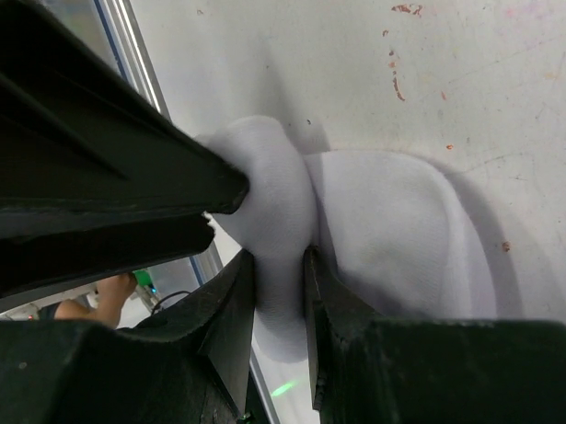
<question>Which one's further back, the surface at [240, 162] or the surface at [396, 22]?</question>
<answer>surface at [240, 162]</answer>
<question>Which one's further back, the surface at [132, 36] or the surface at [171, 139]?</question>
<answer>surface at [132, 36]</answer>
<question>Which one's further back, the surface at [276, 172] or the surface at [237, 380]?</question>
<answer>surface at [276, 172]</answer>
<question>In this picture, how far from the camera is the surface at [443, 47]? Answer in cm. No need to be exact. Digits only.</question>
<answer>8</answer>
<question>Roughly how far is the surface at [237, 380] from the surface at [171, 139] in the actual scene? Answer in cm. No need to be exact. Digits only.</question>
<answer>7</answer>
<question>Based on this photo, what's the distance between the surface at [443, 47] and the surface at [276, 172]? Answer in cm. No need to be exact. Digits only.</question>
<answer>6</answer>
